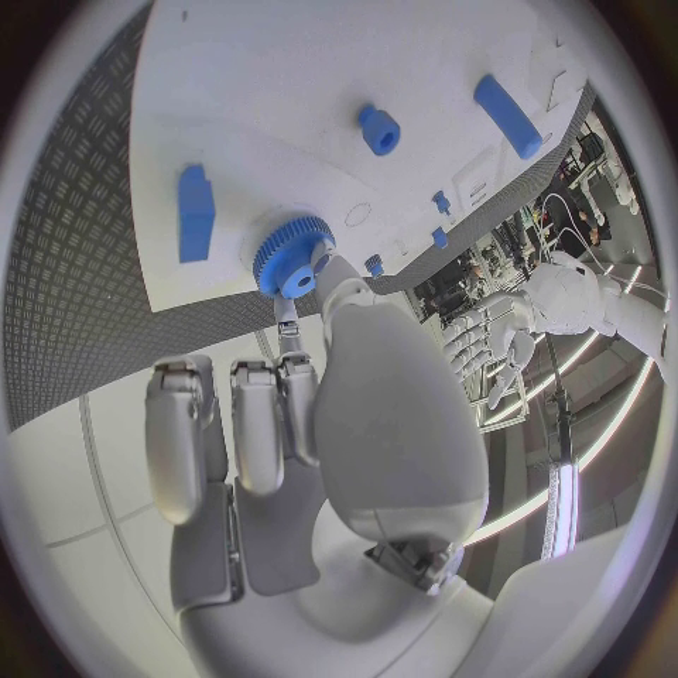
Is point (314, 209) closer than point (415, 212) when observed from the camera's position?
Yes

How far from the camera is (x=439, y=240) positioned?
9.66 inches

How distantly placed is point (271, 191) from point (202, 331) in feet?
0.49

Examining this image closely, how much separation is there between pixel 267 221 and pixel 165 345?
151 mm

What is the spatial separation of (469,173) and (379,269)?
0.446 ft

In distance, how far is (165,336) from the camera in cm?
13.8

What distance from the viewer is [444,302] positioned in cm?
165.6

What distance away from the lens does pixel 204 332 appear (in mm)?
179

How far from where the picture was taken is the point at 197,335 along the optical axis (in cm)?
17.6

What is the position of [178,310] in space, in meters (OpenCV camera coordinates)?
(-0.123, -0.018, 0.123)

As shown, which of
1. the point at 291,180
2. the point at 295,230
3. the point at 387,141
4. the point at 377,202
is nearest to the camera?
the point at 387,141

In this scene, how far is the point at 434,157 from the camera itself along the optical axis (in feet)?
0.35

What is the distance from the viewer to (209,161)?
5.3 centimetres

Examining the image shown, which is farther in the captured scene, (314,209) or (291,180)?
(314,209)

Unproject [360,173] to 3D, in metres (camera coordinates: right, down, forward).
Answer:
(0.018, -0.082, 0.100)

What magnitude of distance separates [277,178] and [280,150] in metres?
0.01

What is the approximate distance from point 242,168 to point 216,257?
0.171 feet

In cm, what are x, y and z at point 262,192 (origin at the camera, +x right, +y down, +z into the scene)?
(-3.5, -5.9, 8.2)

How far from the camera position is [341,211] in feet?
0.41

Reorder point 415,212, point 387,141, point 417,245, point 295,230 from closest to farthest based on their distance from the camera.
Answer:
1. point 387,141
2. point 295,230
3. point 415,212
4. point 417,245

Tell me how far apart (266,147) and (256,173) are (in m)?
0.01

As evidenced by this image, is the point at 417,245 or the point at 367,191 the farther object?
the point at 417,245

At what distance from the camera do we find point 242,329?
0.23 meters
